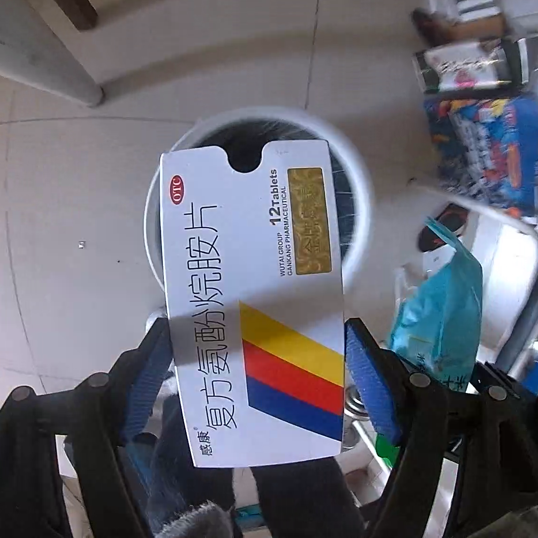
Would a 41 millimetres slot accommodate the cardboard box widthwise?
No
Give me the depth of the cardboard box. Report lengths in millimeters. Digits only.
113
